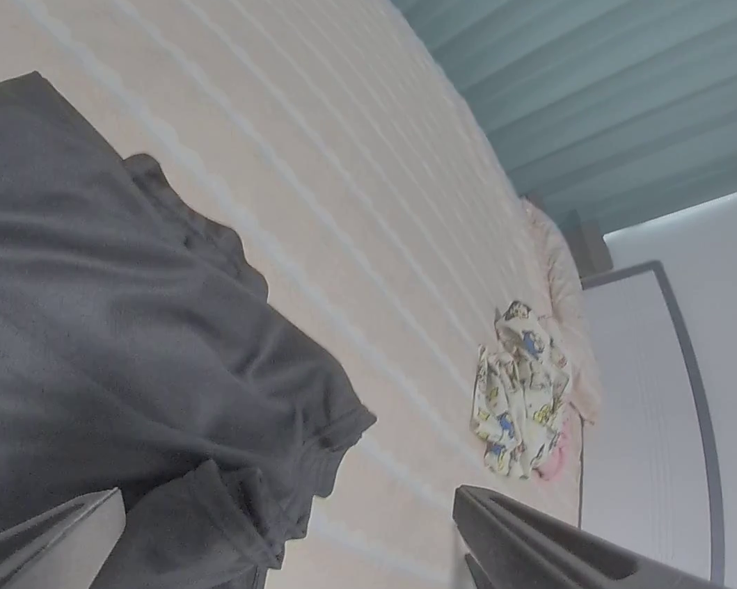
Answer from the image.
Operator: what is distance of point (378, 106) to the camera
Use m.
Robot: 0.532 m
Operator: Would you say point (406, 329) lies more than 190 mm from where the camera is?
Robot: yep
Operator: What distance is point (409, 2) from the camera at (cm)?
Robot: 120.1 cm
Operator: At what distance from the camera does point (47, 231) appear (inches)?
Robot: 4.9 in
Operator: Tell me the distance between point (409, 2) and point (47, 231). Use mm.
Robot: 1567 mm
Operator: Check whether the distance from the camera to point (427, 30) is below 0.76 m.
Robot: nope
